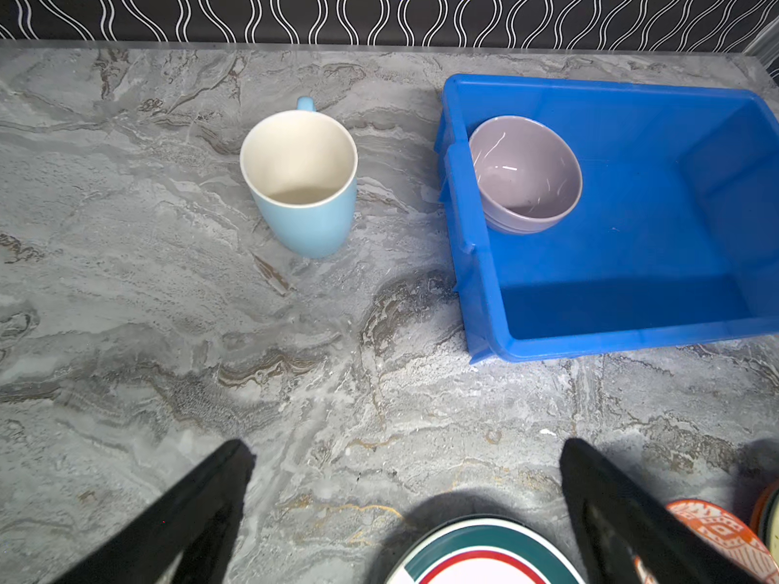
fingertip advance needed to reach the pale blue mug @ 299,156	232mm
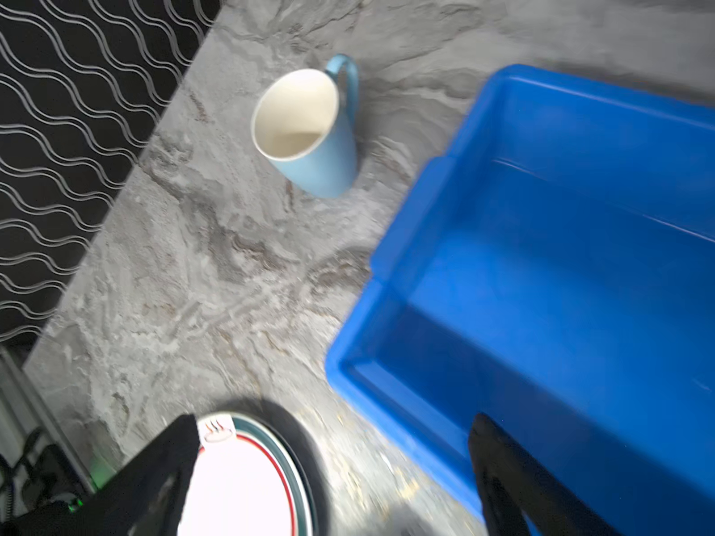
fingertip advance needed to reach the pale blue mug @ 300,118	271mm
